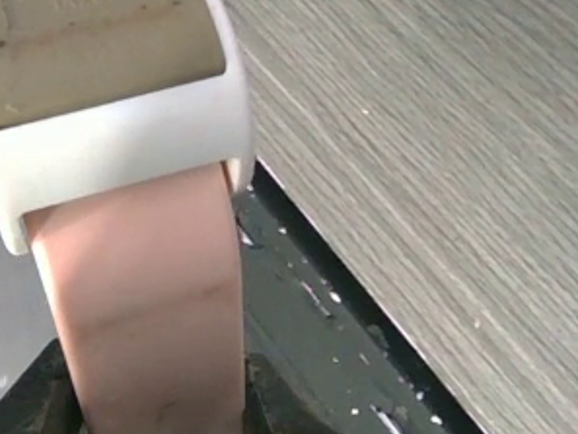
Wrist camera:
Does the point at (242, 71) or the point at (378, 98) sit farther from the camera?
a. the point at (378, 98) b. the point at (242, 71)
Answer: a
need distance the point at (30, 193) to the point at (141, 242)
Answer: 14 mm
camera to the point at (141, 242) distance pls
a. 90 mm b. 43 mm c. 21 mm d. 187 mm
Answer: a
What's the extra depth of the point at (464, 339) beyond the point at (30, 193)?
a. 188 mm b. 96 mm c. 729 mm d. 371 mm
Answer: a
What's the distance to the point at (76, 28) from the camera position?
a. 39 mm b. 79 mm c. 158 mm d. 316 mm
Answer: b
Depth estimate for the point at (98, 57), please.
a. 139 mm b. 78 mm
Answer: b
